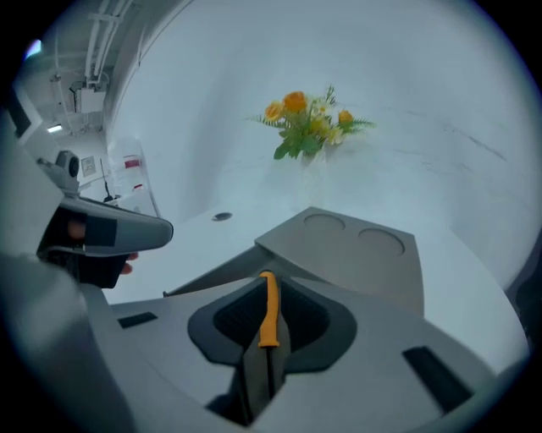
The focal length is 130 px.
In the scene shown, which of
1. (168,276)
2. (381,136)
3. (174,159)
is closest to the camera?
(168,276)

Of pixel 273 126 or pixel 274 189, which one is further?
pixel 274 189

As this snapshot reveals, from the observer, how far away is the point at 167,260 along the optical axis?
228 mm

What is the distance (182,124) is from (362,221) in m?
0.758

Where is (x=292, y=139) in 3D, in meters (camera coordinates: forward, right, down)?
(0.233, 0.037, -0.153)

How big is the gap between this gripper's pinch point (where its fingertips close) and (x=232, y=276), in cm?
10.4

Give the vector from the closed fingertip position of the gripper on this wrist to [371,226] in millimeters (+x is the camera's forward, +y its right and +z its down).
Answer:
(102, 191, -33)

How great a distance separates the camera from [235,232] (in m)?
0.320

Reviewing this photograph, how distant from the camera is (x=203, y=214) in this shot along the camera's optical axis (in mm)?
437

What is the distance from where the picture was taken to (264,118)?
194 mm

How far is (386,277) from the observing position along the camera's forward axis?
11.1 centimetres

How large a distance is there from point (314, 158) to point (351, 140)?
125 mm

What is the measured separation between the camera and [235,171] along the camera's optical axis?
1.450 feet

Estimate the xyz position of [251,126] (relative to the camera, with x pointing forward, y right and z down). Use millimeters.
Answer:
(350, -69, -278)

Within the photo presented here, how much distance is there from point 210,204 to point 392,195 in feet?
2.258

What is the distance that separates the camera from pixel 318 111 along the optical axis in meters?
0.178

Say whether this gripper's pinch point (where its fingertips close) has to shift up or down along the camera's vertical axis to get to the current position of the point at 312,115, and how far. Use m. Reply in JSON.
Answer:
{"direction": "up", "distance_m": 0.224}

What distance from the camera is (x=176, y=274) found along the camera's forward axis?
0.653 feet

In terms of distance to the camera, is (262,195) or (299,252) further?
(262,195)

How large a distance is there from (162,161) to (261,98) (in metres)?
0.712

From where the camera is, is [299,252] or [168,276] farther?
[168,276]

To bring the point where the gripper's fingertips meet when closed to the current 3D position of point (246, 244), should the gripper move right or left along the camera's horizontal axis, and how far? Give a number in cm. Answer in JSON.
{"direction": "left", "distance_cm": 5.5}

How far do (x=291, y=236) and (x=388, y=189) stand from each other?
1.017 ft

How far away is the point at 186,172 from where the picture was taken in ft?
1.796

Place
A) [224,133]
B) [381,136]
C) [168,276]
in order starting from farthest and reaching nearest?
[224,133] > [381,136] > [168,276]

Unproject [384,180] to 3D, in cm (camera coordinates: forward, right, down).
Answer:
(27.6, 29.4, -9.4)

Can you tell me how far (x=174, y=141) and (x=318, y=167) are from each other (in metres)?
0.698
